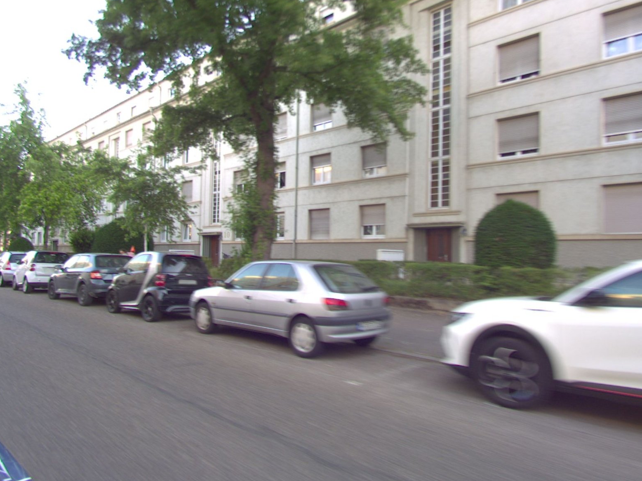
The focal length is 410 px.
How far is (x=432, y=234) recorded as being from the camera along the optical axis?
19139 millimetres

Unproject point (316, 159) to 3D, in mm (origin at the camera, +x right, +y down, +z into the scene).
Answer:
(-236, -4485, 23505)

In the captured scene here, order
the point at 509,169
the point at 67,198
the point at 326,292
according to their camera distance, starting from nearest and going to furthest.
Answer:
the point at 326,292 < the point at 509,169 < the point at 67,198

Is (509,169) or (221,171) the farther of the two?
(221,171)

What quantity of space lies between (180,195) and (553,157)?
51.2ft

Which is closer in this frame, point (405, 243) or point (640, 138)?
point (640, 138)

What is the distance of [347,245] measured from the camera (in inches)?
849

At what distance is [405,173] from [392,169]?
0.78 m

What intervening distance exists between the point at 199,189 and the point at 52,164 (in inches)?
384

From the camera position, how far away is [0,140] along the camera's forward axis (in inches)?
1035

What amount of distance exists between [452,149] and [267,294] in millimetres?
14342

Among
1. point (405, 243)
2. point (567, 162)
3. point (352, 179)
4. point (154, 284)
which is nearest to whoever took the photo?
point (154, 284)

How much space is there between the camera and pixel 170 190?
1914cm

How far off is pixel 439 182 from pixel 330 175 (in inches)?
241

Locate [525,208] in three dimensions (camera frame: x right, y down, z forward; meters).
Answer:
(5.33, -0.81, 10.82)

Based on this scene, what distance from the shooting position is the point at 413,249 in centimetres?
1917

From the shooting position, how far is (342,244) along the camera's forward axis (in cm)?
2175

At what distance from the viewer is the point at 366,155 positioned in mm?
21221

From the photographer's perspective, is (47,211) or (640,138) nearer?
(640,138)

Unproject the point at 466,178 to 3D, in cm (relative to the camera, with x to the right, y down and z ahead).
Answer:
(621, -260, 1766)

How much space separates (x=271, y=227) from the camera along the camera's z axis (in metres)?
13.8

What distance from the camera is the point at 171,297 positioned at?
8.84 metres

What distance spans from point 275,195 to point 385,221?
7.85m
